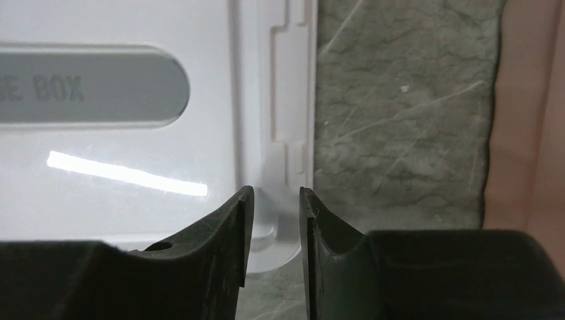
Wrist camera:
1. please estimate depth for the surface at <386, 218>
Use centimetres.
Roughly 18.3 centimetres from the viewpoint.
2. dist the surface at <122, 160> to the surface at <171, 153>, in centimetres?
About 2.7 centimetres.
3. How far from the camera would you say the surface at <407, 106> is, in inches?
6.5 inches or so.
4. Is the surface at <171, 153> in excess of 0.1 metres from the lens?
Yes
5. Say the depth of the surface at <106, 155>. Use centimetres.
I'd estimate 15.5 centimetres.
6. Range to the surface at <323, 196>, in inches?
6.9 inches from the camera.
